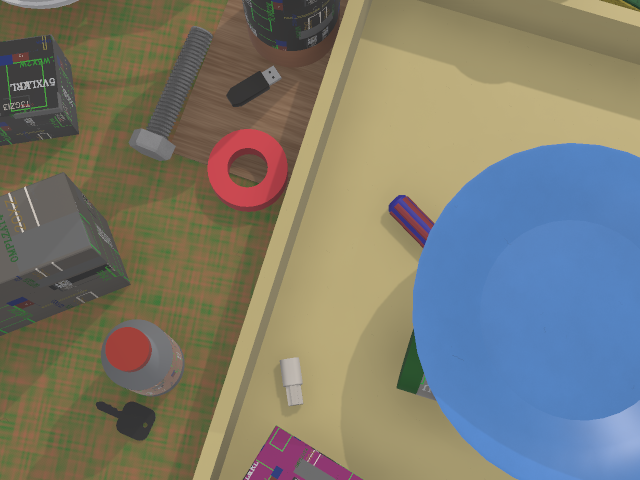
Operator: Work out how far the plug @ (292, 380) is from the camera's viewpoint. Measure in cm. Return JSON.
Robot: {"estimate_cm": 93.2}
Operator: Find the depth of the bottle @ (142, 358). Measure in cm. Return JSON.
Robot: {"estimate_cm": 83.0}
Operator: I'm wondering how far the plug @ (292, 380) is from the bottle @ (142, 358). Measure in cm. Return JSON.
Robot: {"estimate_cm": 14.5}
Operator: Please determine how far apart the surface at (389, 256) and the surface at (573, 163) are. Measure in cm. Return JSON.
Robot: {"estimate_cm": 16.2}
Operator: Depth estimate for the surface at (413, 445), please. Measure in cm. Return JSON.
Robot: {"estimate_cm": 93.6}
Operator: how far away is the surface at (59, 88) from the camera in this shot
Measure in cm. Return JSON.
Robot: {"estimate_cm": 92.8}
